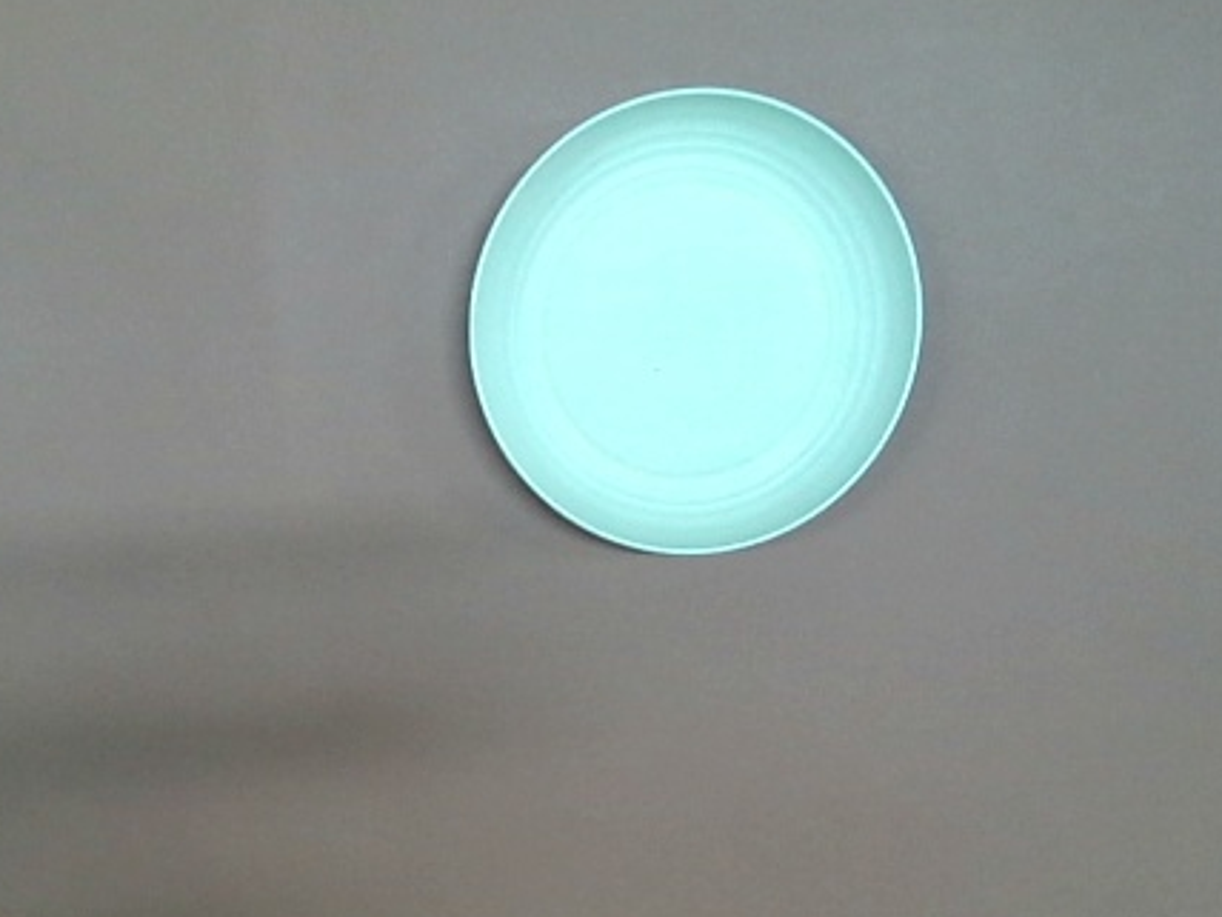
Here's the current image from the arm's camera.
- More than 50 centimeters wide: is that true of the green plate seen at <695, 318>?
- no
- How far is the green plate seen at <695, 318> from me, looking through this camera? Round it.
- About 56 centimeters from the camera.
